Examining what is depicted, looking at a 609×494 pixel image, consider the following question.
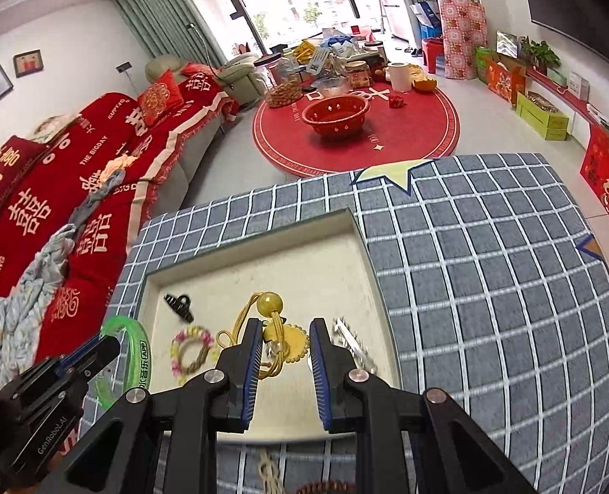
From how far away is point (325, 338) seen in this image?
104 millimetres

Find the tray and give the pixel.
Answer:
[249, 265]

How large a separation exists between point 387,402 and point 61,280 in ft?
3.86

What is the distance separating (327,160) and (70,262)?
1.04 meters

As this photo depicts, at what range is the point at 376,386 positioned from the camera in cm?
7.2

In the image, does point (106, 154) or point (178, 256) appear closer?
point (178, 256)

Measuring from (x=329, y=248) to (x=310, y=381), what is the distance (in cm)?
14.4

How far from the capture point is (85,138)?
3.856ft

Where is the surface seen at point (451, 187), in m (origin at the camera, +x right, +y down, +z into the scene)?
(0.189, -0.078, 0.290)

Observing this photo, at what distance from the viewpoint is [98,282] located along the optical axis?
0.71 m

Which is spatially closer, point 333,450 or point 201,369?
point 333,450

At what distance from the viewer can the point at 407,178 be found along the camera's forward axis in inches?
12.64

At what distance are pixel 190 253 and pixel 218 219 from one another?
7.0cm

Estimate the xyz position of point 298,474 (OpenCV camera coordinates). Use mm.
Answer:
(0, 191, 157)

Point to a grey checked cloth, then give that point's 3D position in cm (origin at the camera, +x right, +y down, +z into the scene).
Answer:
(482, 269), at (18.0, 2.0, 21.8)

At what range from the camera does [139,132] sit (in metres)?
1.57

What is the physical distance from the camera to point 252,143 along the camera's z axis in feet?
5.74

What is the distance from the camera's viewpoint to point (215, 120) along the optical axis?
1.78m

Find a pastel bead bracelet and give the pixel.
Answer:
(192, 350)

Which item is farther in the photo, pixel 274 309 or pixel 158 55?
pixel 158 55

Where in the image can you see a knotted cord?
(268,476)
